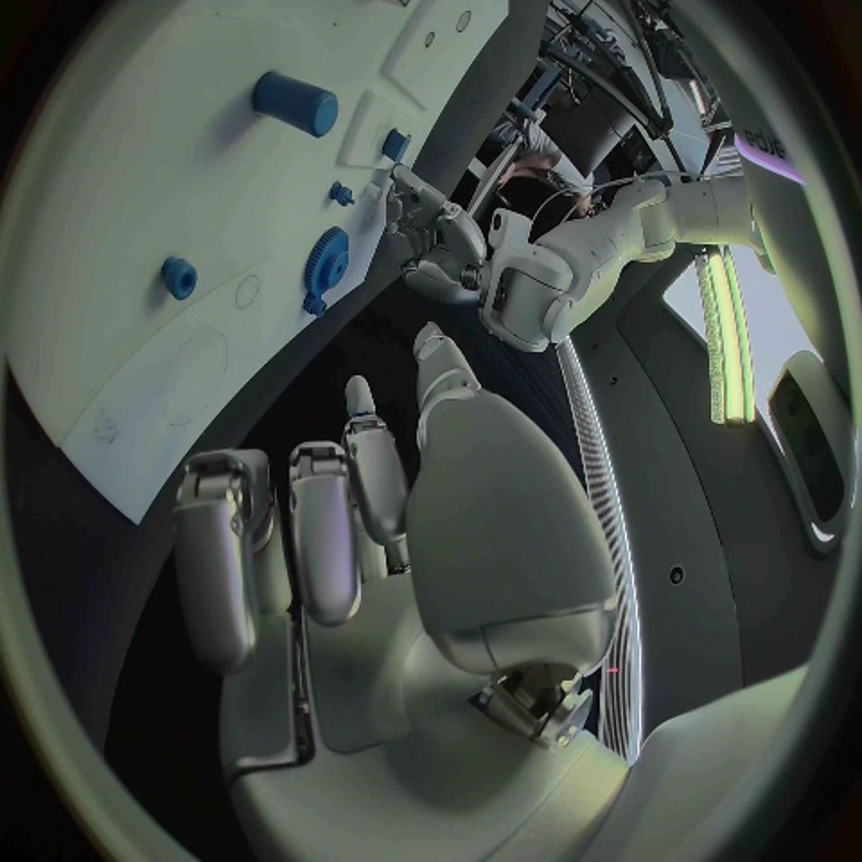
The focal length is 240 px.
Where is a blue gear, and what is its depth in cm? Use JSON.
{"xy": [327, 261], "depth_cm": 19.4}
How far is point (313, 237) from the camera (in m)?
0.171
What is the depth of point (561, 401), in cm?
182.2
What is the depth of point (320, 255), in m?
0.182
